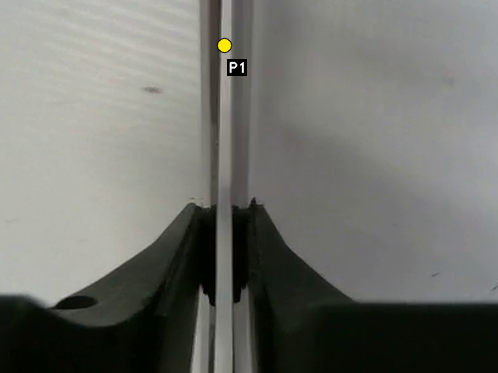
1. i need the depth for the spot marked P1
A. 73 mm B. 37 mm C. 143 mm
C
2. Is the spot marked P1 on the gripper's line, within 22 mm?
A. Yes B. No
B
